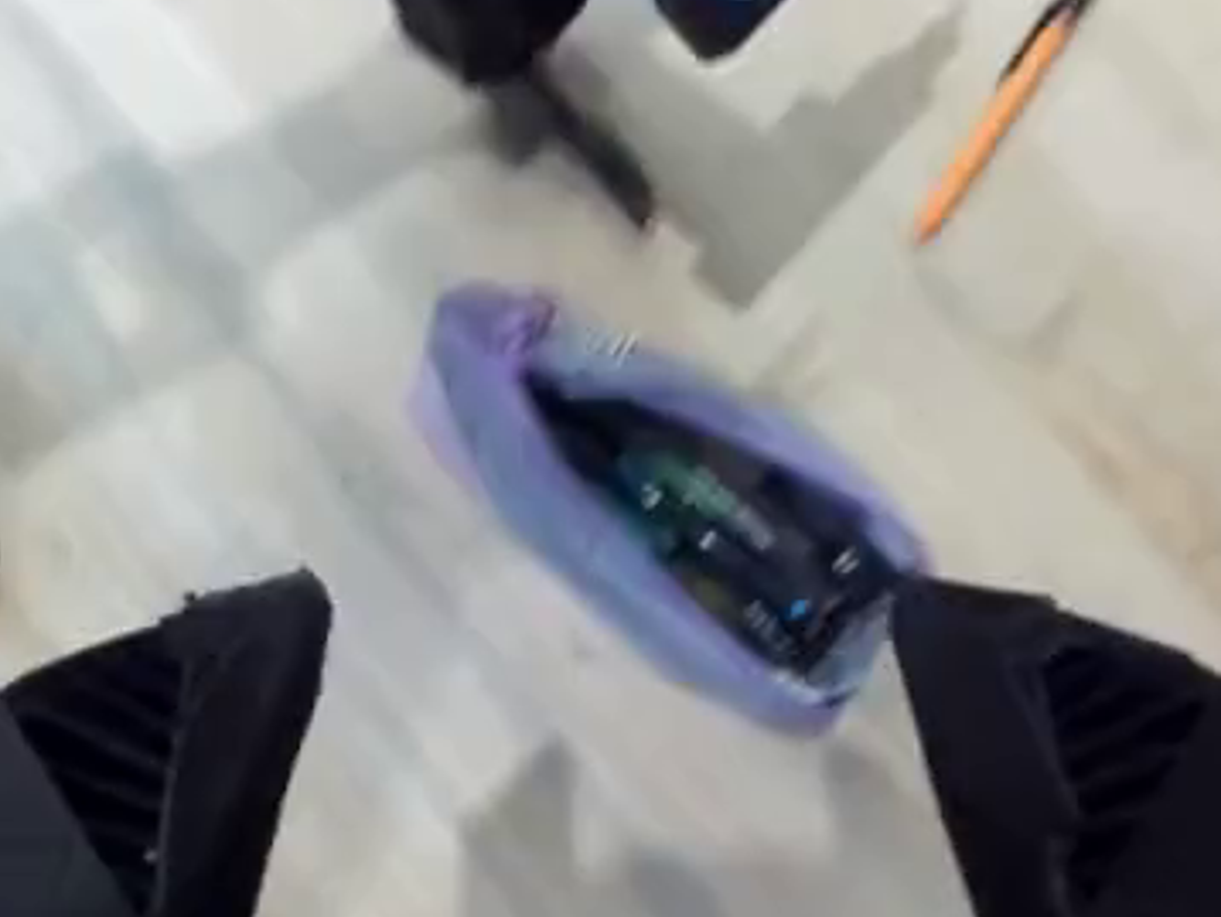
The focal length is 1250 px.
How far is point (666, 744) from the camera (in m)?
0.505
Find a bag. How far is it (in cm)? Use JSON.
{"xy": [670, 516], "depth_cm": 48.7}
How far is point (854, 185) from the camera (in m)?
0.542
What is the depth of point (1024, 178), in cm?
54.1
